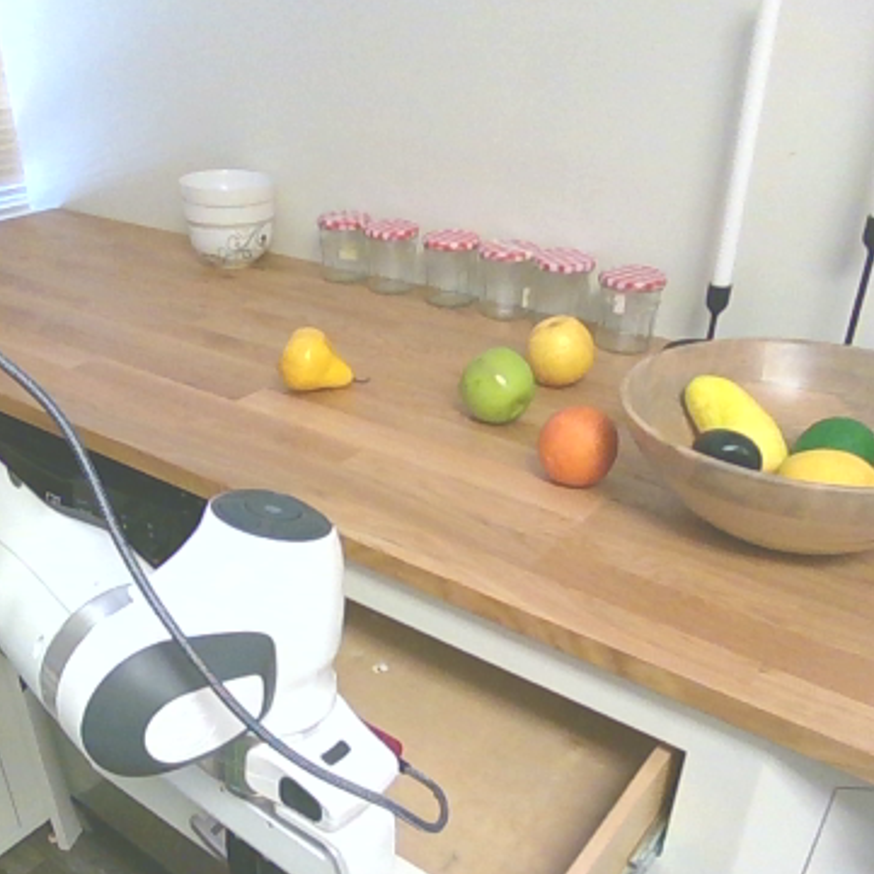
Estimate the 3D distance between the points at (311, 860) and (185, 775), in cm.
12.2
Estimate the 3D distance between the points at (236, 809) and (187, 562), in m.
0.221
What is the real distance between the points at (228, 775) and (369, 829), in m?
0.091
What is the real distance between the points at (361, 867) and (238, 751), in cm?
10.0
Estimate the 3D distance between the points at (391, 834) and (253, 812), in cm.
10.0
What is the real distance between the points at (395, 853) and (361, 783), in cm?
6.3
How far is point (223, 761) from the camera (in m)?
0.572
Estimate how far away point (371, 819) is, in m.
0.565
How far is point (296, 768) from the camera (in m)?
0.551
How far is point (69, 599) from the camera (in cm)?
49.5
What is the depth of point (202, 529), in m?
0.504
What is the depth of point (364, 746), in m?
0.573
